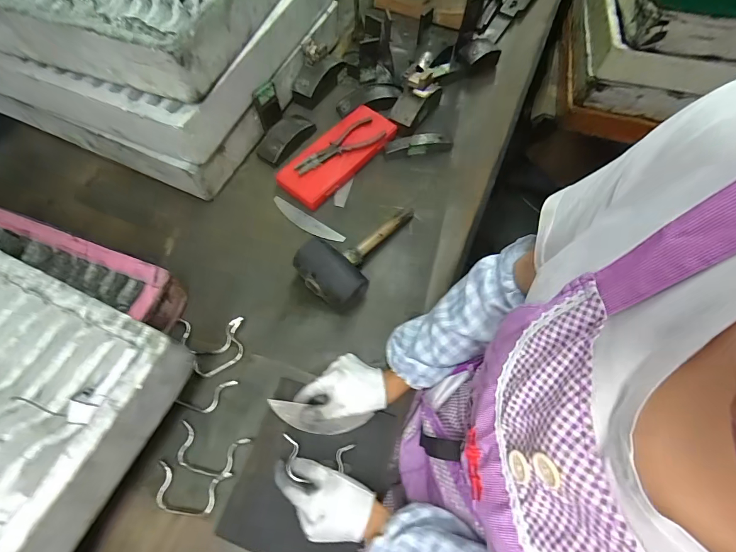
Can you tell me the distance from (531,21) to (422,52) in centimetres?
34.3

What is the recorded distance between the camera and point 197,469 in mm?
486

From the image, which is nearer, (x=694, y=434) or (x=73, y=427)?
(x=694, y=434)

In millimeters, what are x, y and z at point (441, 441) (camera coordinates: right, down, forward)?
(88, 196, 432)

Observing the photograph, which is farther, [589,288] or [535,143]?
[535,143]

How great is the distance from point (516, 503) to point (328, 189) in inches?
22.38

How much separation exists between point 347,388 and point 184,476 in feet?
0.808

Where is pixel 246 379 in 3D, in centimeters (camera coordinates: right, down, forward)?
(-18.1, 15.4, 54.0)

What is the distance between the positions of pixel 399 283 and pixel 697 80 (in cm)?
102.3

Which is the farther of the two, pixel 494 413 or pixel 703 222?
pixel 494 413

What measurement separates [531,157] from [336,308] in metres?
1.369

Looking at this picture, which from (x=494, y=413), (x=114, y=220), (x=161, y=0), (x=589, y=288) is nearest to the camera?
(x=589, y=288)

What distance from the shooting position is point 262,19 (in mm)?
609

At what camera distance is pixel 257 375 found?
0.544 metres

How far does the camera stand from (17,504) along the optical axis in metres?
0.333

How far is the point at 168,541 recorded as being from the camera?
45.6 centimetres

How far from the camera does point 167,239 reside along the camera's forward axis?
64.4cm

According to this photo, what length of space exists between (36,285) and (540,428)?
535 millimetres

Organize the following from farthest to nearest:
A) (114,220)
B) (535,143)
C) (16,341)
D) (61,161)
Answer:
(535,143) → (61,161) → (114,220) → (16,341)

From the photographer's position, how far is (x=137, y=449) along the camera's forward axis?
0.403 meters

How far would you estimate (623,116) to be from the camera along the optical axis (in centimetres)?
106.2

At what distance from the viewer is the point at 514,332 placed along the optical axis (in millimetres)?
294

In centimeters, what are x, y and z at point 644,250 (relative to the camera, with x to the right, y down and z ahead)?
(16.2, -1.5, 21.2)
